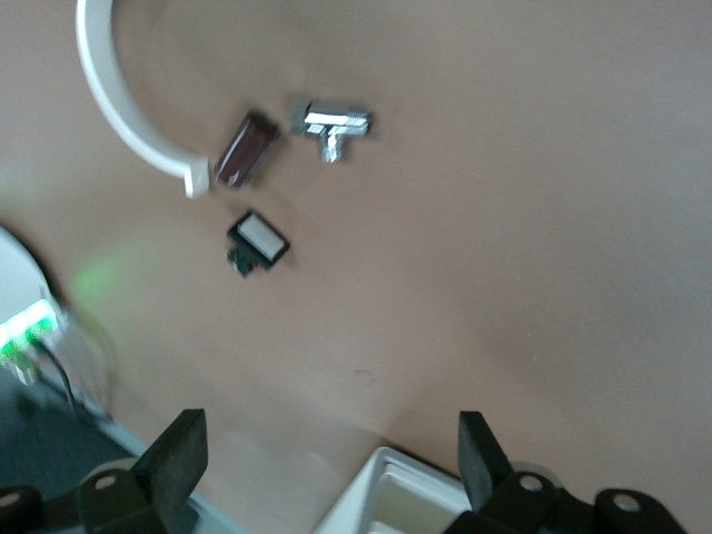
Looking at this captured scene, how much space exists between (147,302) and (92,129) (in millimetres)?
204

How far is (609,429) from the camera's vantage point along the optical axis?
400mm

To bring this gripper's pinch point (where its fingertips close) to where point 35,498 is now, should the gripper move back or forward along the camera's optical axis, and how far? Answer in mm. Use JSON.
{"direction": "back", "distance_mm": 67}

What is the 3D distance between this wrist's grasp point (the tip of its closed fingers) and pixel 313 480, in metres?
0.515

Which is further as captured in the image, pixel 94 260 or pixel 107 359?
pixel 107 359

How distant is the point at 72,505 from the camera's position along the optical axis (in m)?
0.101

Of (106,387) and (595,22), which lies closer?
(595,22)

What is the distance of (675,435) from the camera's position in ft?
1.246

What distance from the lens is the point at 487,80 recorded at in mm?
275

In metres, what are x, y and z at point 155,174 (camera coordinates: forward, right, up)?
(0.403, -0.192, 0.092)

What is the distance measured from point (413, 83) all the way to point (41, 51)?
325 millimetres

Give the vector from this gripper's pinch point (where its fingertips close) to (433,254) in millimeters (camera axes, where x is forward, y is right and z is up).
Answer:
(192, 71, 77)

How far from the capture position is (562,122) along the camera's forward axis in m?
0.275

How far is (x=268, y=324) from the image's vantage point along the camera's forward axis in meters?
0.467

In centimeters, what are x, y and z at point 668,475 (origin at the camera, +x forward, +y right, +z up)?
(40.8, 29.4, -19.4)

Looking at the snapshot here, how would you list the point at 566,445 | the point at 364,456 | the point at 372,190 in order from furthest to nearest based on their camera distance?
1. the point at 364,456
2. the point at 566,445
3. the point at 372,190

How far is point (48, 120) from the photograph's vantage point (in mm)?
408

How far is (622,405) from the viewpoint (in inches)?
14.96

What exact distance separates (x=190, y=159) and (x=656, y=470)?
51.9 centimetres

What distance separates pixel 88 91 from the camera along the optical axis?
1.232ft

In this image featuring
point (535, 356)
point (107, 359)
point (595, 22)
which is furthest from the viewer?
point (107, 359)

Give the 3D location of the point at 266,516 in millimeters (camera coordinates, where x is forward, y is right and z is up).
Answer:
(732, -159, -419)

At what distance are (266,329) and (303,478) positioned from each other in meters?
0.285

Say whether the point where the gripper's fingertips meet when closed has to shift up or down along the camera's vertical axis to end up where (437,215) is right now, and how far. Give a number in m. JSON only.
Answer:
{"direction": "up", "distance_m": 0.106}

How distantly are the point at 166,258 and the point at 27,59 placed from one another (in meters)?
0.210

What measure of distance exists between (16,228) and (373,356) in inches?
18.05

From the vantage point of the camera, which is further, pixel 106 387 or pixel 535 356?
pixel 106 387
